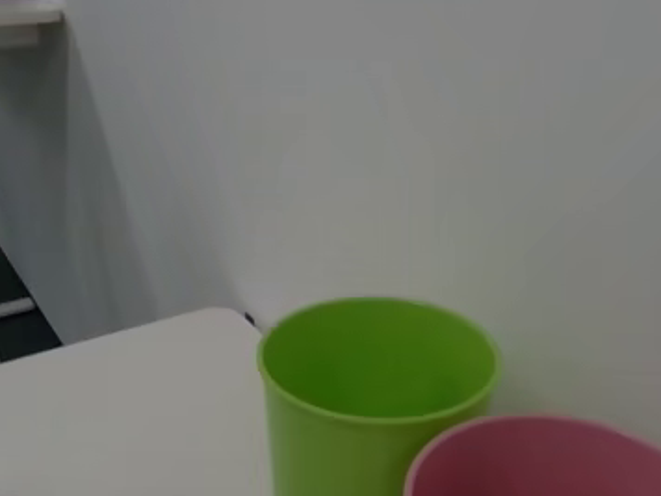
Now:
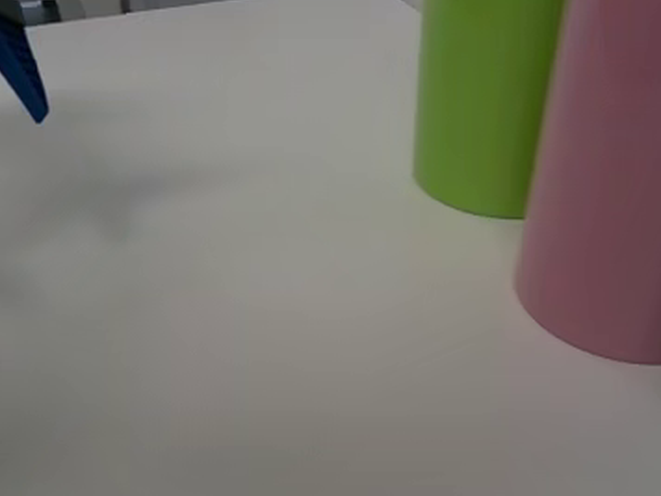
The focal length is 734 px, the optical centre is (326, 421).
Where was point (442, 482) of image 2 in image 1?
out of view
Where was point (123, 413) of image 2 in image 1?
out of view
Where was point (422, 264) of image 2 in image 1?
out of view
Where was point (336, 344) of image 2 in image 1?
out of view
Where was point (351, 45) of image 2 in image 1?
[207, 397]
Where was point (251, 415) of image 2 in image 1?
out of view
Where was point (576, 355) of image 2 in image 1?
out of view
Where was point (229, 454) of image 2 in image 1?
out of view
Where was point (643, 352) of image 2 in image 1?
out of view
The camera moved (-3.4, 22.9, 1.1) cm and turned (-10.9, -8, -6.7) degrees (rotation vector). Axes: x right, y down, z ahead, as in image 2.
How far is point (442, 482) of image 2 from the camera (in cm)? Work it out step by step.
Same point in image 1: out of view, so can't triangulate
Depth by eye ≈ 38.8 cm
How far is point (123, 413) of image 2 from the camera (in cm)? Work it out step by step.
Same point in image 1: out of view, so can't triangulate
Depth by eye ≈ 42.4 cm
